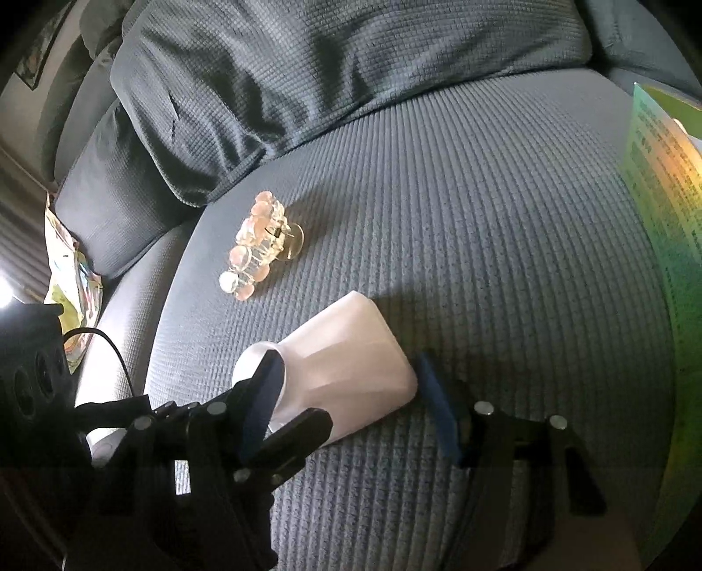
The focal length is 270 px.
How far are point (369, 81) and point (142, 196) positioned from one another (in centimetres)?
46.3

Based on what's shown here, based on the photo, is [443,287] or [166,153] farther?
[166,153]

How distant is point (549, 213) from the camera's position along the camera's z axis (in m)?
0.134

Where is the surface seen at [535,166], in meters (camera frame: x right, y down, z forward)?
(0.137, -0.092, 0.151)

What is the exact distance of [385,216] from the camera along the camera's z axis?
7.88 inches

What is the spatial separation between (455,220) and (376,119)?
0.174 meters

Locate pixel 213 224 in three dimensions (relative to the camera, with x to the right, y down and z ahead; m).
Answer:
(-0.203, -0.097, 0.352)

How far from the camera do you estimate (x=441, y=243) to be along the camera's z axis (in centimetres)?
16.7

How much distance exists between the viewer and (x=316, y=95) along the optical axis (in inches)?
8.79

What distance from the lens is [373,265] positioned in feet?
0.611

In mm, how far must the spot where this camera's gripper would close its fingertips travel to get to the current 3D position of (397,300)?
54

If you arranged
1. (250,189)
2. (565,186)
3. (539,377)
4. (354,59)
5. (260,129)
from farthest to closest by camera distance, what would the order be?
(250,189)
(260,129)
(354,59)
(565,186)
(539,377)

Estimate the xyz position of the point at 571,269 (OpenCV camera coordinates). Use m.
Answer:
(0.123, -0.012, 0.115)

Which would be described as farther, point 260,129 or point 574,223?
point 260,129

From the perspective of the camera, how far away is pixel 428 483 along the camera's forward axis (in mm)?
107

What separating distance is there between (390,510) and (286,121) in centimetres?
36.0

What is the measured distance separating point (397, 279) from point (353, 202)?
9.0 centimetres

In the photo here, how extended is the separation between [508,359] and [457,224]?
93 millimetres

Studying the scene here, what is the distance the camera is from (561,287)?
11.5cm

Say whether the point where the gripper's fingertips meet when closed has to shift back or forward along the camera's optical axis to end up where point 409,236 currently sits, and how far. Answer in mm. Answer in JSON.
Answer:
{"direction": "forward", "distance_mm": 52}

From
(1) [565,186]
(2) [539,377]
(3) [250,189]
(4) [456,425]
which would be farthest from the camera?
(3) [250,189]

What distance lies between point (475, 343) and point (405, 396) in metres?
0.046

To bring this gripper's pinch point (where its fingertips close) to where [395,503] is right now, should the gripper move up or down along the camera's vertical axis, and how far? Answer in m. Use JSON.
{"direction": "down", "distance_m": 0.076}

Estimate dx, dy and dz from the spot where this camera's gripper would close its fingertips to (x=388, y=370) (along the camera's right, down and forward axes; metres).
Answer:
(0.016, 0.001, -0.007)

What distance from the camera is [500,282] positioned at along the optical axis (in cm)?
13.7

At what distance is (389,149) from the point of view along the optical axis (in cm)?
22.8

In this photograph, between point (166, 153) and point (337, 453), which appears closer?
point (337, 453)
